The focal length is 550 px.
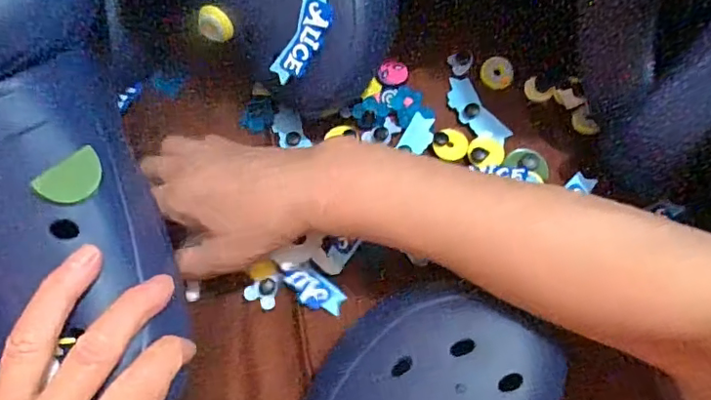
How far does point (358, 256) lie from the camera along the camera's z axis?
0.354 metres

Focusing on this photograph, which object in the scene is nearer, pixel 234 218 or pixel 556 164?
pixel 234 218

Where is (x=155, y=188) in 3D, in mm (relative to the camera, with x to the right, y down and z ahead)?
(-119, -7, 329)

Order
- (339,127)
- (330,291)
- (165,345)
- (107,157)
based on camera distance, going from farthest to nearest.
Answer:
(339,127) → (330,291) → (107,157) → (165,345)

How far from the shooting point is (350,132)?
0.386 meters

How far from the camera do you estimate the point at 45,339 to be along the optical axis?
22.7cm

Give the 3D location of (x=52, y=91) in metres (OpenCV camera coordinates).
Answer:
(-0.142, -0.051, 0.258)

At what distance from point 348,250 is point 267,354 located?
8.2cm

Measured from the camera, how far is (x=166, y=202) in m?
0.318

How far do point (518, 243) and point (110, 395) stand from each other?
18.9cm

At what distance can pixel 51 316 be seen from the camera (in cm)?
22.9

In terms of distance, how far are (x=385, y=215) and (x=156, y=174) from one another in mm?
150

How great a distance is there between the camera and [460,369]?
0.895 feet

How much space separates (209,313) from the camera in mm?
352

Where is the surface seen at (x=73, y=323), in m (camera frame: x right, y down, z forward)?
(-0.126, 0.055, 0.246)

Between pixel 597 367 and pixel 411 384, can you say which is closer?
pixel 411 384

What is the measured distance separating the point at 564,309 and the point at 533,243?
1.31 inches

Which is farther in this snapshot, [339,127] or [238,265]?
[339,127]

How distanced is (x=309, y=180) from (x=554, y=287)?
12.9 cm

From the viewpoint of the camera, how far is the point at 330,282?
1.145 feet

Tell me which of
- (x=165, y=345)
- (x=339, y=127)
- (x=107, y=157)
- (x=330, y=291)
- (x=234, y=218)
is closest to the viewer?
(x=165, y=345)

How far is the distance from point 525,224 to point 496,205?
0.053 ft

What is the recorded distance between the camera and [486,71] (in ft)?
1.338
